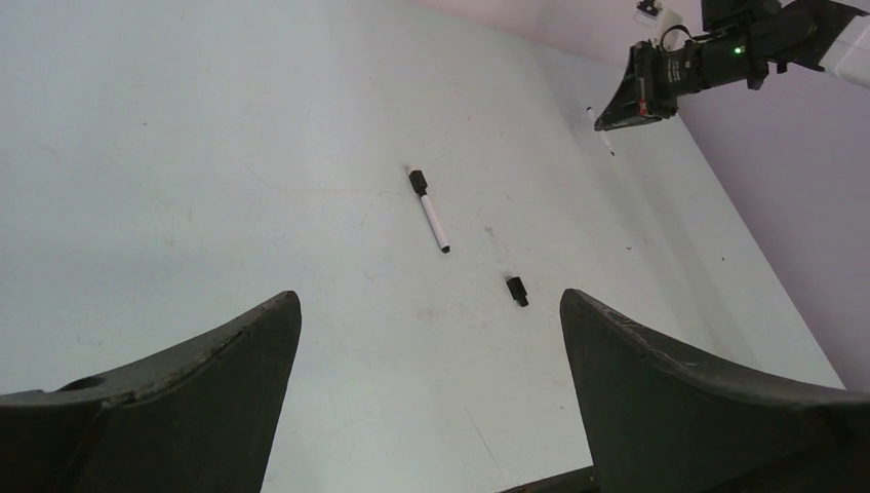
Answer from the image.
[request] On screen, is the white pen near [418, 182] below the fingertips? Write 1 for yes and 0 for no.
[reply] 0
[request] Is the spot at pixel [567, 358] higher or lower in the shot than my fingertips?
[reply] lower
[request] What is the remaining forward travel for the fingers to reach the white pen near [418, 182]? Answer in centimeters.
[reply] 29.7
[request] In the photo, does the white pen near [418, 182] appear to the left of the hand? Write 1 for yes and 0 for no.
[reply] 1
